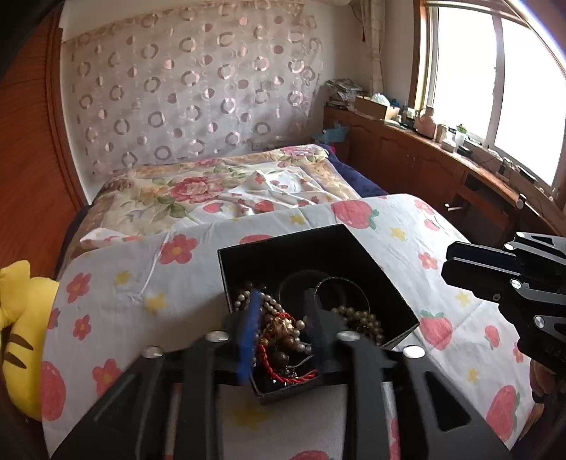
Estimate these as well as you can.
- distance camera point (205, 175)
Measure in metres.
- About 1.036 m.
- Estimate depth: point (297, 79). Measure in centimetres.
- About 158.6 cm.
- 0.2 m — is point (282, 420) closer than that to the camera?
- Yes.
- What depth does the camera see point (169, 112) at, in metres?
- About 1.406 m.
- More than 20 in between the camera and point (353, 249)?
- No.
